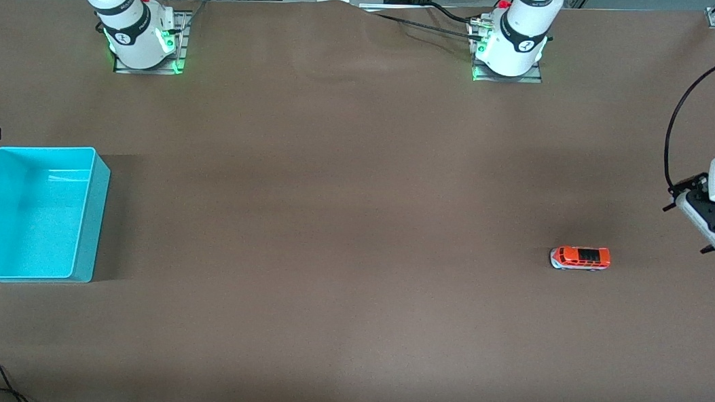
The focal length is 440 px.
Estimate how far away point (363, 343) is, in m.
1.02
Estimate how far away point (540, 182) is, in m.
1.14
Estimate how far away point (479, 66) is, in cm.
125.7
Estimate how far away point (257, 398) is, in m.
0.98
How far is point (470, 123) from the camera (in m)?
1.21
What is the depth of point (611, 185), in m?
1.15
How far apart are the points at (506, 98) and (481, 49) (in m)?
0.16
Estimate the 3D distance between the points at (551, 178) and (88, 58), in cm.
131.4
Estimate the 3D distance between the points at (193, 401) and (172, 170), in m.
0.57
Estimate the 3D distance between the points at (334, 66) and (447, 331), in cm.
77.0
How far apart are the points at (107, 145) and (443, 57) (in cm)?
95.8
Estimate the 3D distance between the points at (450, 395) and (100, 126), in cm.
111.5
